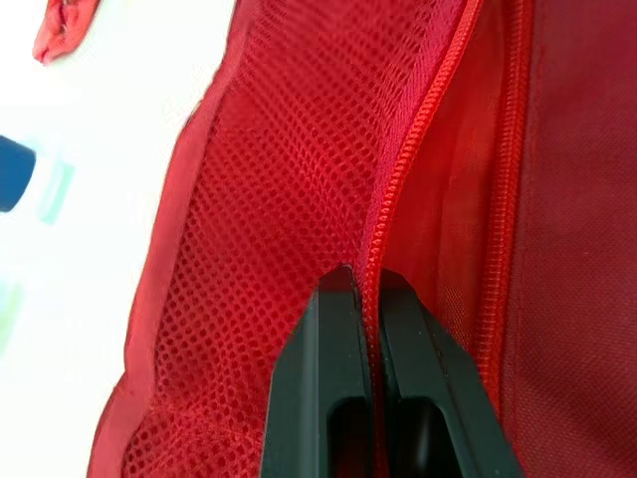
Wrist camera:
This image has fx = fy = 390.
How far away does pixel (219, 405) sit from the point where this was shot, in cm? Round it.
11 cm

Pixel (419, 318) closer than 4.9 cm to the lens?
no

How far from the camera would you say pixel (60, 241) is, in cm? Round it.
25 cm

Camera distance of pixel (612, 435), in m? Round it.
0.08 m

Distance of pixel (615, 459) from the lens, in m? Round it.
0.08 m

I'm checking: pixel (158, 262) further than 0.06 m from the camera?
yes

